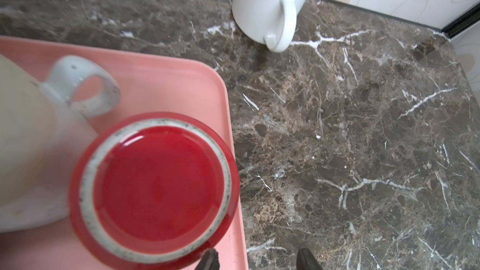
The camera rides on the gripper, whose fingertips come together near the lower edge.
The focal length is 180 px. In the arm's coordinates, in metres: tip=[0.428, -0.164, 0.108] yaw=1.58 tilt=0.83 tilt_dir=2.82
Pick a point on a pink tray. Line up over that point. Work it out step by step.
Pink tray: pixel (49, 269)
Spot straight below the gripper: (223, 241)
Gap right in the picture: about -0.126 m
Gap up in the picture: about -0.013 m
Picture right, in the arm's axes = (cos(yaw), sin(yaw)) = (cos(1.58), sin(1.58)) = (-0.009, 1.000)
Picture up, in the arm's axes = (-sin(yaw), cos(yaw)) = (-1.000, -0.009)
Move = gap right * picture right + gap up * picture up = -0.126 * (-0.009, 1.000) + (-0.013) * (-1.000, -0.009) = (0.014, -0.126) m
Goal = tip + move = (0.428, -0.164) + (0.014, -0.126) = (0.442, -0.290) m
Length of the move = sqrt(0.014^2 + (-0.126)^2) = 0.127 m
Already lined up (within 0.02 m)? 0.127 >= 0.02, so no
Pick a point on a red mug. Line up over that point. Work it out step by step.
Red mug: pixel (154, 191)
Spot straight below the gripper: (223, 241)
Gap right in the picture: about -0.053 m
Gap up in the picture: about 0.032 m
Picture right, in the arm's axes = (cos(yaw), sin(yaw)) = (cos(1.58), sin(1.58)) = (-0.009, 1.000)
Picture up, in the arm's axes = (-sin(yaw), cos(yaw)) = (-1.000, -0.009)
Move = gap right * picture right + gap up * picture up = -0.053 * (-0.009, 1.000) + 0.032 * (-1.000, -0.009) = (-0.032, -0.053) m
Goal = tip + move = (0.428, -0.164) + (-0.032, -0.053) = (0.396, -0.217) m
Length of the move = sqrt((-0.032)^2 + (-0.053)^2) = 0.062 m
Already lined up (within 0.02 m)? 0.062 >= 0.02, so no
